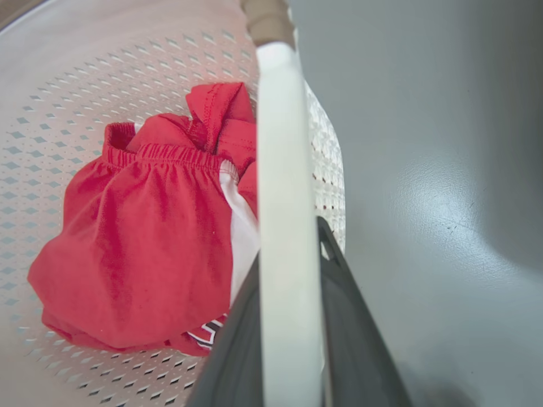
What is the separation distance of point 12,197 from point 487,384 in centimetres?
52.4

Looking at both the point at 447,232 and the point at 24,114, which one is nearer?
the point at 24,114

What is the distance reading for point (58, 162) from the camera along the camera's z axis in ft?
0.814

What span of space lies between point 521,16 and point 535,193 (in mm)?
209

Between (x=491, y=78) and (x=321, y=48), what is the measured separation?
0.709ft

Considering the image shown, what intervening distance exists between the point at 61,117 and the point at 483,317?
18.86 inches

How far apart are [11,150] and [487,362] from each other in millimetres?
526

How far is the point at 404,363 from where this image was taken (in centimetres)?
34.0

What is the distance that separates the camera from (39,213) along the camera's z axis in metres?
0.240

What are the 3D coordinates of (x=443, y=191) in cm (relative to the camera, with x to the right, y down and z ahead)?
(21.1, -1.5, 32.5)

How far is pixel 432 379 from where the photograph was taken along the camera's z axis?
32.9 cm

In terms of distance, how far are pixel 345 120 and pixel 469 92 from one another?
0.150 metres

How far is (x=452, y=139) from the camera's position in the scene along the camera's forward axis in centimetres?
32.1

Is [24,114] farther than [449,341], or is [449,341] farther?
[449,341]

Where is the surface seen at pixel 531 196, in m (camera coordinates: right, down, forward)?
(0.294, -0.008, 0.287)

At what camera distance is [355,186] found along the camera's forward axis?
0.366 meters

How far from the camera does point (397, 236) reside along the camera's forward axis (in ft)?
1.128

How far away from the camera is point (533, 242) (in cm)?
28.6

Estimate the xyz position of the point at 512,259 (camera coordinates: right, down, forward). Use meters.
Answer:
(0.275, 0.064, 0.293)

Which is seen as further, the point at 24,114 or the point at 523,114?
the point at 523,114

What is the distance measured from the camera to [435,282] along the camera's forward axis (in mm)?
326
